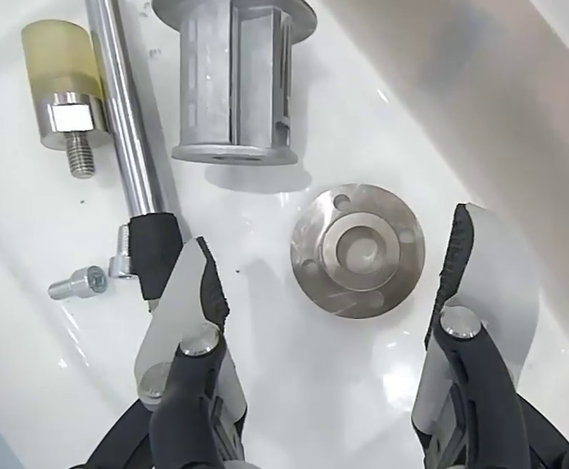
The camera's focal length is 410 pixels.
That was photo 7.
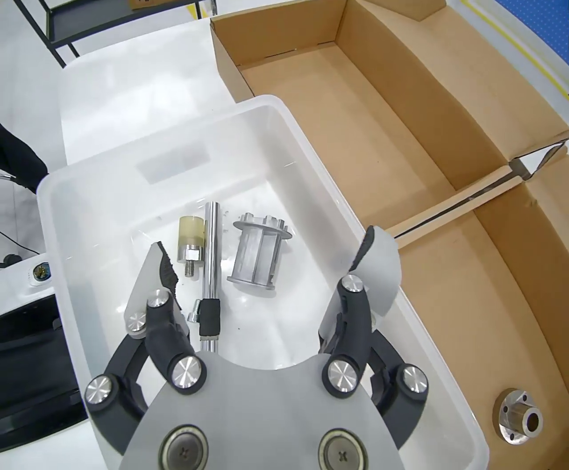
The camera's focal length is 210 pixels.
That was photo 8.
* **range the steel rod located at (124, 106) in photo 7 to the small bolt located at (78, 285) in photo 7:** 3.0 inches.
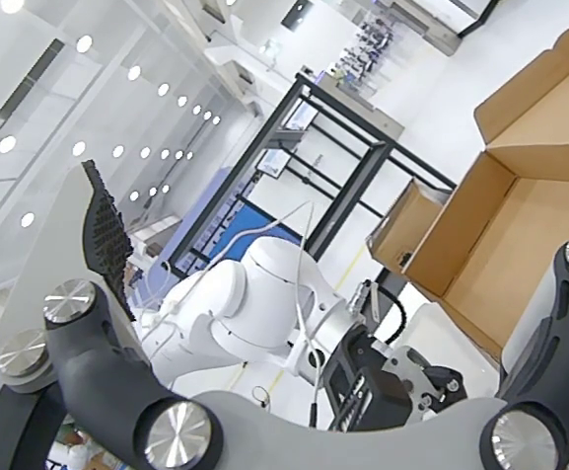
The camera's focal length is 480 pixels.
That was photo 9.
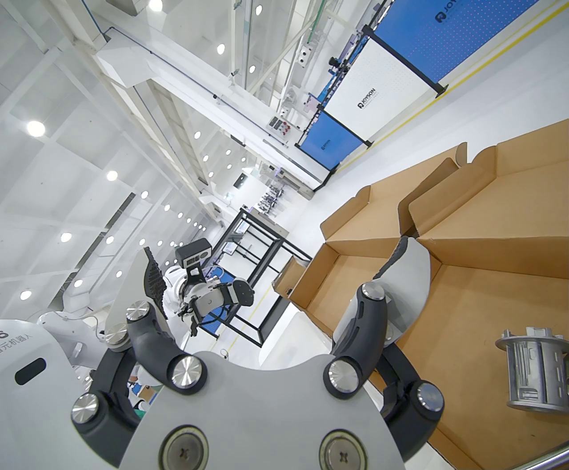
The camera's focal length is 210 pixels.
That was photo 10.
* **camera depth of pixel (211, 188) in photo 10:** 200.9 inches.
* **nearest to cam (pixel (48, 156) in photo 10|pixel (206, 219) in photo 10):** Pixel (48, 156) in photo 10.
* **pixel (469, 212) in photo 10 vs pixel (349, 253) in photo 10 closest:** Pixel (469, 212) in photo 10.
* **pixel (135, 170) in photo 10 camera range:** 152.0 inches.
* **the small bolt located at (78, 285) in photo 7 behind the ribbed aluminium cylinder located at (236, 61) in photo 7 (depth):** 1.7 inches.
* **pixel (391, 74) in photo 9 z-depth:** 177.3 inches.
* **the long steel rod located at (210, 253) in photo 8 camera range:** 8.9 inches.
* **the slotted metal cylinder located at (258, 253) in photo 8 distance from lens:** 8.1 inches.
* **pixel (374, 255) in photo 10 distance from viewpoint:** 20.1 inches.
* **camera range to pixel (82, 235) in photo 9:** 4.1 inches.
